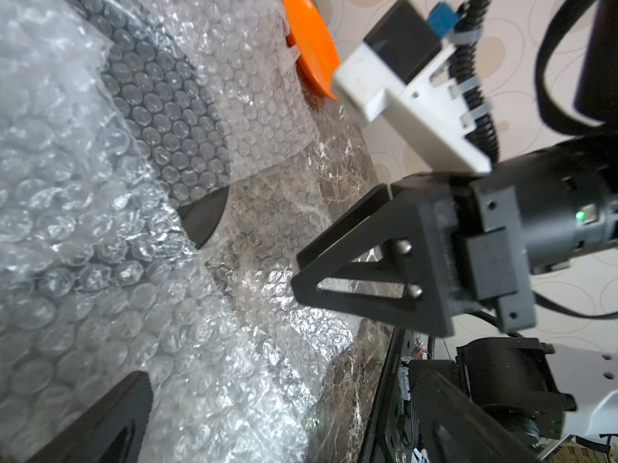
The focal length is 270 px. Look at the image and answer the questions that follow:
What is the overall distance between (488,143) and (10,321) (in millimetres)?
224

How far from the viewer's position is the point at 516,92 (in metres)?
0.494

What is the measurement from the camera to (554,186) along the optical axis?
13.7 centimetres

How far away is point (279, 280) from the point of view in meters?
0.215

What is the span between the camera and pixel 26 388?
0.082m

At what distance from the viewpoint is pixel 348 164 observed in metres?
0.420

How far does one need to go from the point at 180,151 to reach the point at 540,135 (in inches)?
23.30

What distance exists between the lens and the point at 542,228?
0.445 feet

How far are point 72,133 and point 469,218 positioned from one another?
16.5 cm

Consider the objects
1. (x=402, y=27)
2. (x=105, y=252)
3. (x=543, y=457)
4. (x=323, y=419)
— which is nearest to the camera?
(x=105, y=252)

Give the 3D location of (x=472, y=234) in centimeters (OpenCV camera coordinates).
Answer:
(6.7, 0.1, 12.1)

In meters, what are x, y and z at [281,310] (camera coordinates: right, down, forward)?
(-0.023, 0.058, 0.209)

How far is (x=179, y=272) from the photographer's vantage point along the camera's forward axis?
142 mm

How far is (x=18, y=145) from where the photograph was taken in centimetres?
8.3

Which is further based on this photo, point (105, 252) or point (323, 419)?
point (323, 419)

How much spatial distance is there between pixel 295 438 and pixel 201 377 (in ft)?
0.309

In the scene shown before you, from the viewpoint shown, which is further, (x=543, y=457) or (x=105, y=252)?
(x=543, y=457)

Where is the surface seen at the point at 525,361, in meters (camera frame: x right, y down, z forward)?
(0.214, 0.123, 0.292)

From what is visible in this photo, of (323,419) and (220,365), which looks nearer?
(220,365)

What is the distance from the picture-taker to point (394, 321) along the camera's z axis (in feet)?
0.469

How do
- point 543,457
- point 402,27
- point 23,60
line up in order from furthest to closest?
1. point 543,457
2. point 402,27
3. point 23,60

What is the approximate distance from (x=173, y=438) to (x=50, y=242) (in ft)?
0.323

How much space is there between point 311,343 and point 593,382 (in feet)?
0.823
